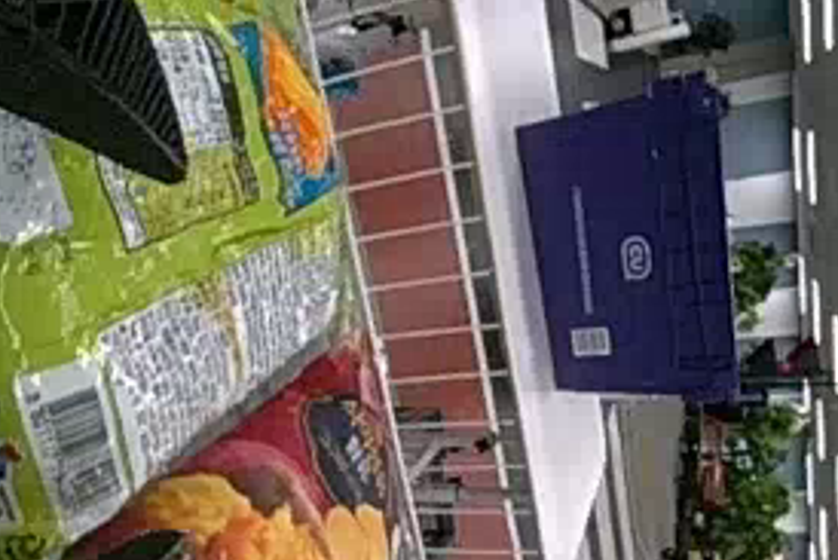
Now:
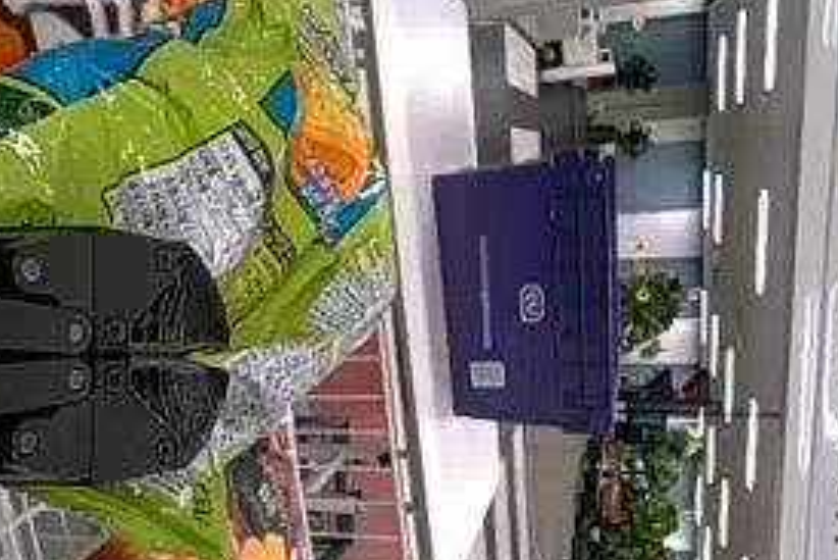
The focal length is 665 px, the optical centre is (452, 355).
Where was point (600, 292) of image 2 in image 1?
[716, 237]
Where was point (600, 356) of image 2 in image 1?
[720, 310]
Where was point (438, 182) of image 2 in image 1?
[523, 133]
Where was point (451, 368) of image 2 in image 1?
[550, 340]
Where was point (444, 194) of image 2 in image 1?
[531, 145]
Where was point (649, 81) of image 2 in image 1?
[726, 40]
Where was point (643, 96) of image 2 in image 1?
[721, 57]
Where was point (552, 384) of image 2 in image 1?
[666, 345]
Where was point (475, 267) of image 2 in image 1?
[569, 223]
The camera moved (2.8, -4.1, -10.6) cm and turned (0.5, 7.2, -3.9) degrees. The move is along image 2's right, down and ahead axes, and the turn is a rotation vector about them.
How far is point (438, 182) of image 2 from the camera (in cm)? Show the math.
In image 1: (523, 133)
Lens distortion: small
With the camera's turn undone = (523, 133) rotated by (-0.5, -7.2, 3.9) degrees = (454, 143)
Shift in y = 143 - 182 = -39 px
Pixels from centre = 143 - 355 = -212 px
Depth = (focal length * move down - pixels from centre * move ahead) / shift = (665 * (-4.1) - (-212) * (-10.6)) / (-39) = (-2726.5 - 2247.2) / (-39) = -4973.7 / (-39) = 127.5 cm
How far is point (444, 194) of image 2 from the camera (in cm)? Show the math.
In image 1: (531, 145)
Lens distortion: small
With the camera's turn undone = (531, 145) rotated by (-0.5, -7.2, 3.9) degrees = (461, 156)
Shift in y = 156 - 194 = -38 px
Pixels from centre = 156 - 355 = -199 px
Depth = (focal length * move down - pixels from centre * move ahead) / shift = (665 * (-4.1) - (-199) * (-10.6)) / (-38) = (-2726.5 - 2109.4) / (-38) = -4835.9 / (-38) = 127.3 cm
